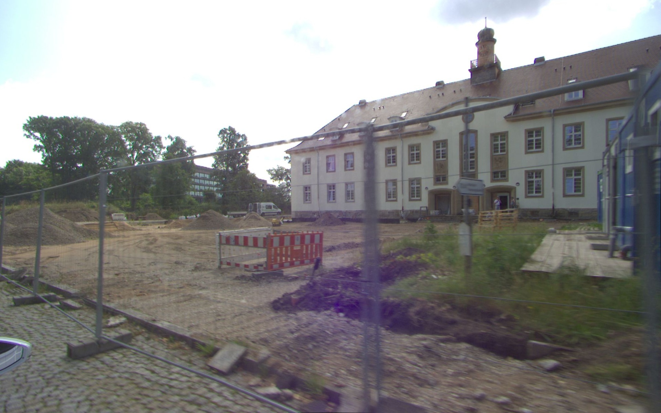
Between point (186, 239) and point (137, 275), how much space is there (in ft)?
42.4

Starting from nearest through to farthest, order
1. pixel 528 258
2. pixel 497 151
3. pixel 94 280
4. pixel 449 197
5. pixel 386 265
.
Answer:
pixel 528 258 < pixel 386 265 < pixel 94 280 < pixel 497 151 < pixel 449 197

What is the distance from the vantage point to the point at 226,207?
75.6m

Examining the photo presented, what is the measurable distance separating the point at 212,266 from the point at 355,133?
30.2 ft

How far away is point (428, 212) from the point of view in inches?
1476

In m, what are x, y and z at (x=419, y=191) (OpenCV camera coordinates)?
(10.00, -2.29, 38.25)

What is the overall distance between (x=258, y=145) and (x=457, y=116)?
1.39 metres

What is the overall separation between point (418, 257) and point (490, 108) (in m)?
6.14

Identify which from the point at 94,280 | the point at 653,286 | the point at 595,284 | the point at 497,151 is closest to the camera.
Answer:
the point at 653,286

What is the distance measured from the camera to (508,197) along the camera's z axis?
33399 millimetres

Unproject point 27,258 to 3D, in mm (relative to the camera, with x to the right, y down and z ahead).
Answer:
(-12479, 1801, 13906)

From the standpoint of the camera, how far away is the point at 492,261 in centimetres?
560

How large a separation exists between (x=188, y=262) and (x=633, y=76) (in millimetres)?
12796

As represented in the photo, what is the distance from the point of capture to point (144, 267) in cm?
1103

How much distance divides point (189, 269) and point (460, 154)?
1247 inches

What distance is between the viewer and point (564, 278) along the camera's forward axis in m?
4.52

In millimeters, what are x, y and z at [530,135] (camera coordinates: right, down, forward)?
(18658, -7006, 31692)

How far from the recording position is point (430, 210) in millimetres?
37144

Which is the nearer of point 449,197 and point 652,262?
point 652,262

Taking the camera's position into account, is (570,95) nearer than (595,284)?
Yes

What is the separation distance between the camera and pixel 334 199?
45027mm

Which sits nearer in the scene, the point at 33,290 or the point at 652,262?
the point at 652,262

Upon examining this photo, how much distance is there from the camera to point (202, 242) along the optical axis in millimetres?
20144
